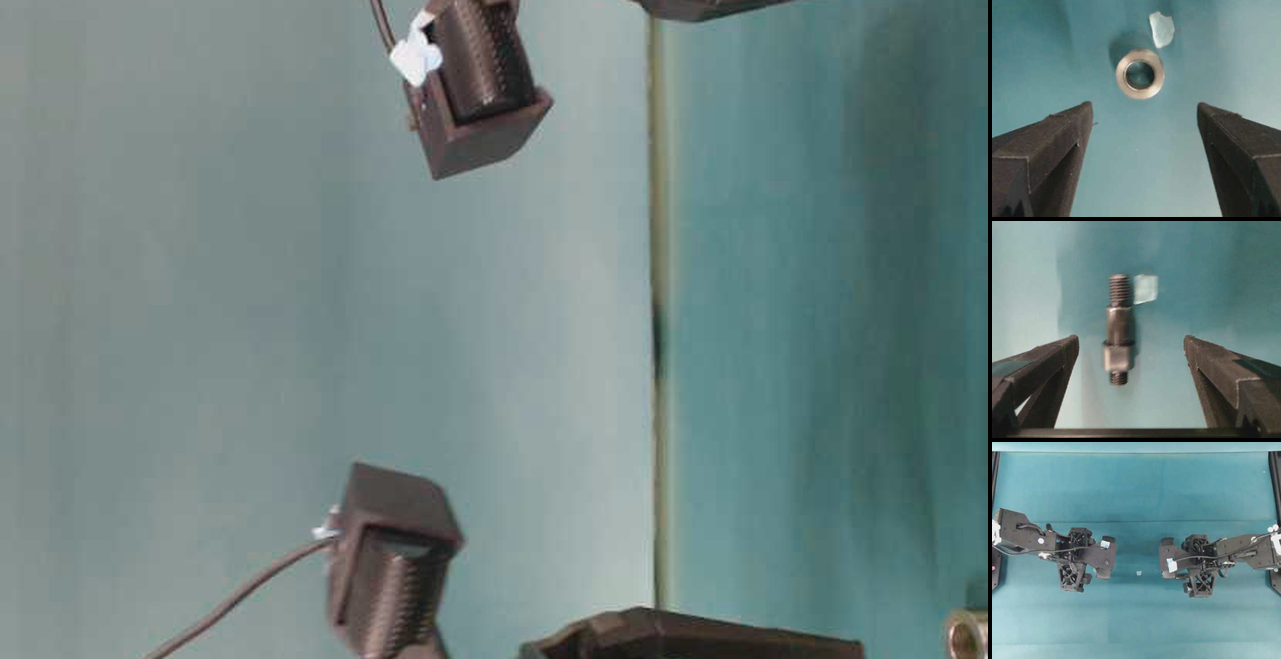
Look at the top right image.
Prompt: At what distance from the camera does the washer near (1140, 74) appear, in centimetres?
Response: 19.2 centimetres

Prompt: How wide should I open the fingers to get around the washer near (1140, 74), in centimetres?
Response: 2.4 centimetres

